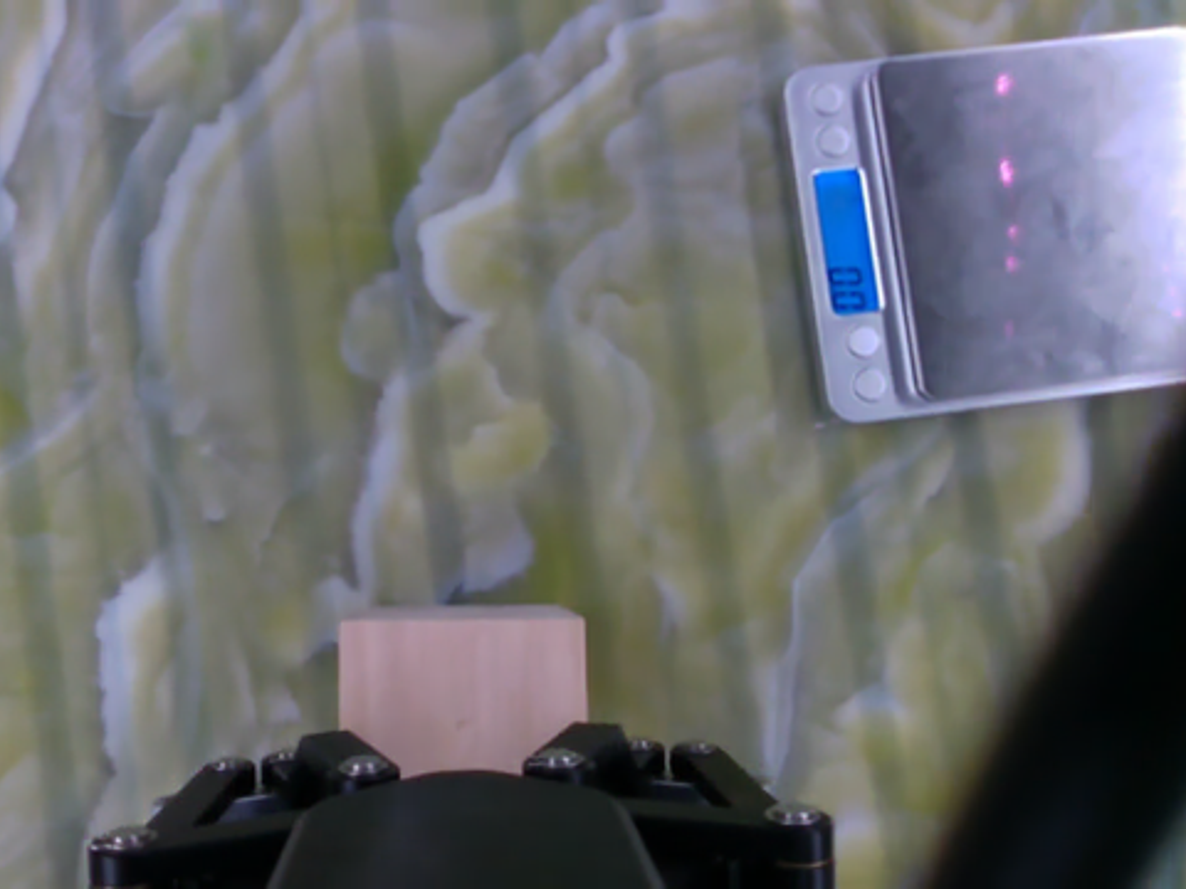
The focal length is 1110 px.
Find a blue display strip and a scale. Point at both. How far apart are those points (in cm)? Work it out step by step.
Blue display strip: pixel (841, 183), depth: about 32.9 cm
Scale: pixel (1016, 183), depth: about 32.7 cm
Gap across the image: about 5.0 cm
Depth gap = 32.9 - 32.7 = 0.2 cm
Total distance = sqrt(gap across the image^2 + depth gap^2) = sqrt(5.0^2 + 0.2^2) = 5.0 cm
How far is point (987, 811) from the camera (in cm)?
33.1
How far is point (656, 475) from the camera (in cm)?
33.4
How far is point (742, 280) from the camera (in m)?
0.34
